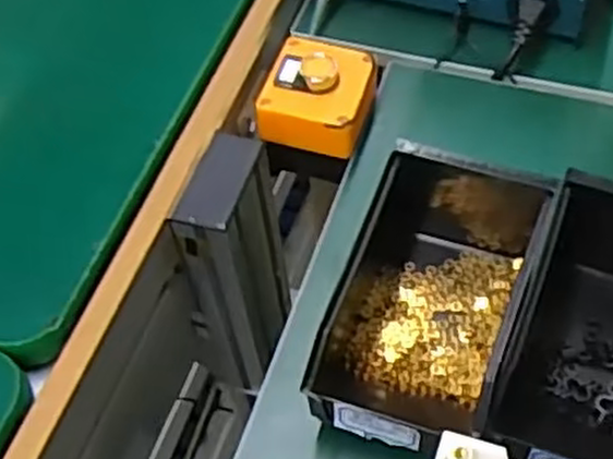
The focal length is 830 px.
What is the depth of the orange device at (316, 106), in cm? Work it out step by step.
Edges: (263, 84), (370, 110)
Actual size ≈ 8.1 cm
Size in the image = √((370 - 263)² + (110 - 84)²) = 110 px
Distance from the camera = focal length · actual size / size in the image = 830 · 8.1 / 110 = 61.1 cm
